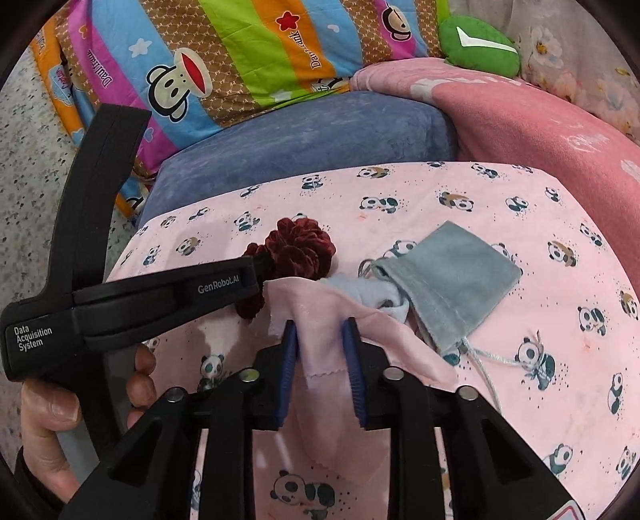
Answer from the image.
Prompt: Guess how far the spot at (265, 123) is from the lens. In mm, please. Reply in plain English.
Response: The spot at (265, 123) is at a depth of 580 millimetres.

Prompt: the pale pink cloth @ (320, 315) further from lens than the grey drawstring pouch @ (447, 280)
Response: nope

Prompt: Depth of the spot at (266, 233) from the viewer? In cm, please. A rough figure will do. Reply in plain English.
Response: Along the camera's viewing axis, the spot at (266, 233) is 23 centimetres out.

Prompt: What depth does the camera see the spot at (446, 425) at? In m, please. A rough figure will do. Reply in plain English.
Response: From the lens, the spot at (446, 425) is about 0.06 metres away.

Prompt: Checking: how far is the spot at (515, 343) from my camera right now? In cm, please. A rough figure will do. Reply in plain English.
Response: The distance between the lens and the spot at (515, 343) is 11 centimetres.

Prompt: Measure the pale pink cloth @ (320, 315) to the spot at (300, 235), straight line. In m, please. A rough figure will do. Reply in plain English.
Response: distance from the pale pink cloth @ (320, 315) to the spot at (300, 235) is roughly 0.08 metres

